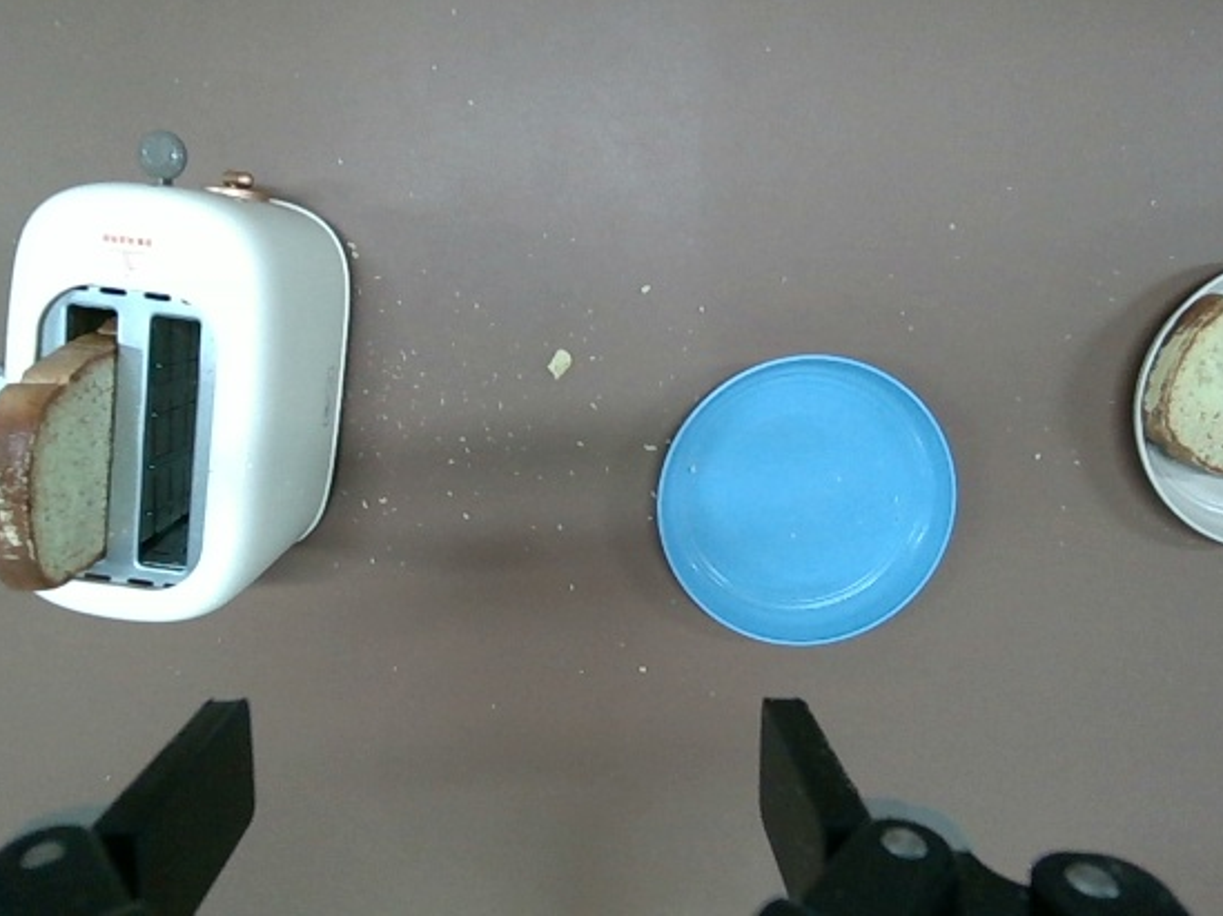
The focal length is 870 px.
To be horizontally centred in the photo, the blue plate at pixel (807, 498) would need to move left.
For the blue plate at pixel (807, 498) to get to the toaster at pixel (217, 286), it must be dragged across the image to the left.
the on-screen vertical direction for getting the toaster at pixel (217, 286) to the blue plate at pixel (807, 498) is down
